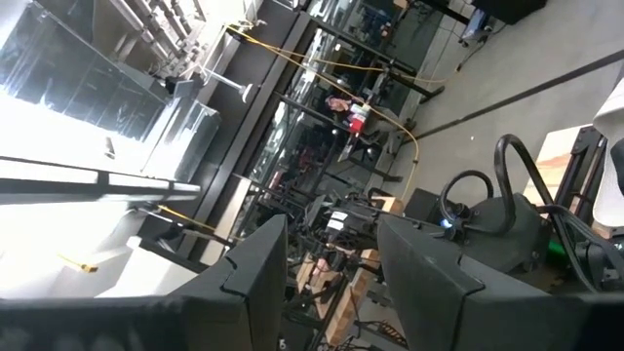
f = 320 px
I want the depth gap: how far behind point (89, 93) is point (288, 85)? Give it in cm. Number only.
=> 280
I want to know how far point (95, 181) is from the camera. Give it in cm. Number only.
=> 187
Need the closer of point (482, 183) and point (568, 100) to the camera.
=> point (568, 100)
